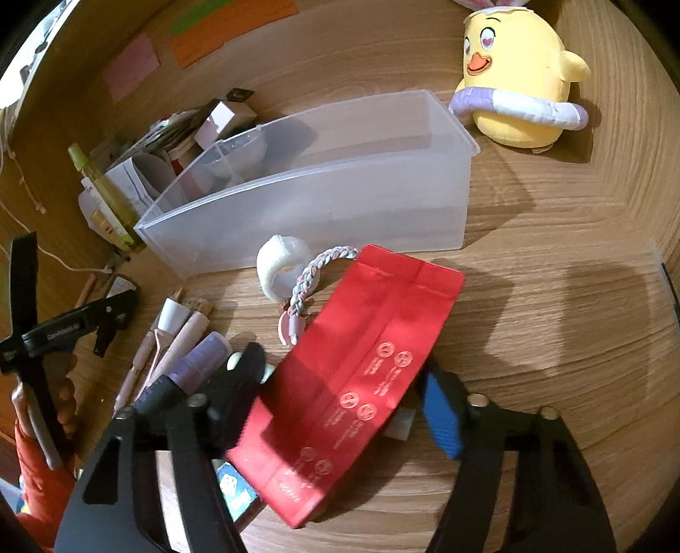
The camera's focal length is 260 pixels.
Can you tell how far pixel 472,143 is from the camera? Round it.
4 inches
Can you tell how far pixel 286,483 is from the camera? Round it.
3 inches
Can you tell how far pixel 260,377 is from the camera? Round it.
4 inches
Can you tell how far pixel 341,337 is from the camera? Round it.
4 inches
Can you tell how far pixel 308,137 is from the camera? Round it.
10 inches
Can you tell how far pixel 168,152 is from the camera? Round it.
11 inches
